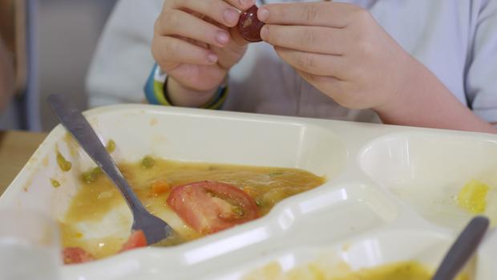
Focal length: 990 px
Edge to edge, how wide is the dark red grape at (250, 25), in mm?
About 22 millimeters
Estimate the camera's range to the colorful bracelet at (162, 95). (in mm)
About 810 millimeters
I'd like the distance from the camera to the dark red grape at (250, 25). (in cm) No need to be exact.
About 67 centimeters
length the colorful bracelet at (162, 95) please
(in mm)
About 67 millimeters
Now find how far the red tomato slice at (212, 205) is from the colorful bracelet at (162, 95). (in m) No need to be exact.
About 0.21 meters
